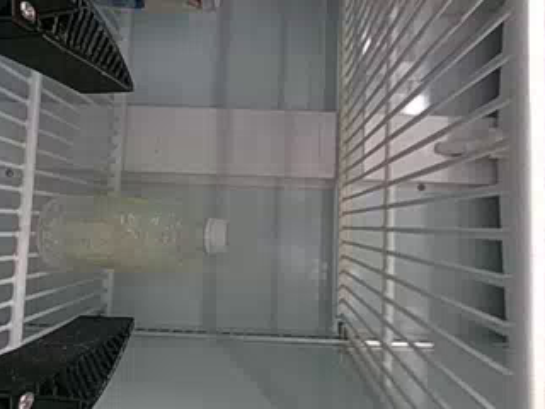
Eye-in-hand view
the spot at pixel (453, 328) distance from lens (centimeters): 45.7
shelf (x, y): (24, 256)
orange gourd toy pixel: Not in this picture.
